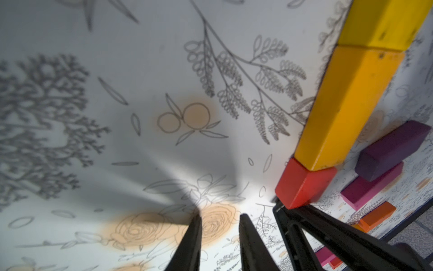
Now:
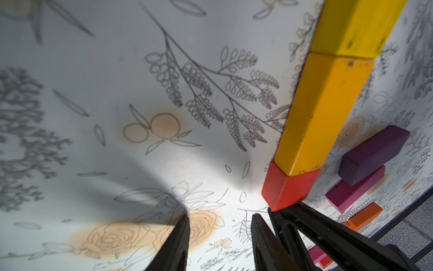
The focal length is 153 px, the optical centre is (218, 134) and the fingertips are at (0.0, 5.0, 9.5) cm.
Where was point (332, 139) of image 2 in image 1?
[356, 133]
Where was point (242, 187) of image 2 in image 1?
[262, 181]
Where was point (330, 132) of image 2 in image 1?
[355, 126]
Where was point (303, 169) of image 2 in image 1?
[325, 163]
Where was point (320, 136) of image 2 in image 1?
[344, 128]
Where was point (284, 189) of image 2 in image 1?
[304, 185]
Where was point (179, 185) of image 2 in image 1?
[204, 177]
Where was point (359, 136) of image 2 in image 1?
[378, 131]
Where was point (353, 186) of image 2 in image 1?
[370, 183]
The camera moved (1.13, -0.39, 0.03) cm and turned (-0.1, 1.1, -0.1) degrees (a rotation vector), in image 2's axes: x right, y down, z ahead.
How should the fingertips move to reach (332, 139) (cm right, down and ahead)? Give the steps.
Match in image 1: (356, 133)
Lens distortion: small
With the camera's turn undone = (356, 133) rotated by (0.1, -1.1, 0.1) degrees = (351, 133)
Shift in x = 351 - 332 = 19 px
Pixels from centre = 351 - 218 = 133 px
Depth = (focal length * move right - pixels from centre * move ahead) / shift = (153 * 1.13 - 133 * 0.03) / 19 = (172.89 - 3.99) / 19 = 168.9 / 19 = 8.9 cm
Right of the camera = (x - centre x) * depth / focal length = (332 - 218) * 8.9 / 153 = 6.6 cm
Down from the camera = (y - centre y) * depth / focal length = (139 - 134) * 8.9 / 153 = 0.3 cm
Offset = (right, down, depth) - fingertips = (6.6, 0.3, 8.9) - (0.0, 5.0, 9.5) = (6.6, -4.7, -0.6) cm
Between the fingers? no
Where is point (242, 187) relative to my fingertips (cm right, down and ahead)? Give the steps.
Match in image 1: (262, 181)
Lens distortion: small
With the camera's turn undone = (262, 181) rotated by (0.1, -1.1, 0.1) degrees = (259, 181)
Shift in x = 259 - 242 = 17 px
Pixels from centre = 259 - 218 = 41 px
Depth = (focal length * move right - pixels from centre * move ahead) / shift = (153 * 1.13 - 41 * 0.03) / 17 = (172.89 - 1.23) / 17 = 171.66 / 17 = 10.1 cm
Right of the camera ≈ 1.6 cm
Down from the camera ≈ 3.3 cm
Offset = (right, down, depth) - fingertips = (1.6, 3.3, 10.1) - (0.0, 5.0, 9.5) = (1.6, -1.7, 0.6) cm
Between the fingers? maybe
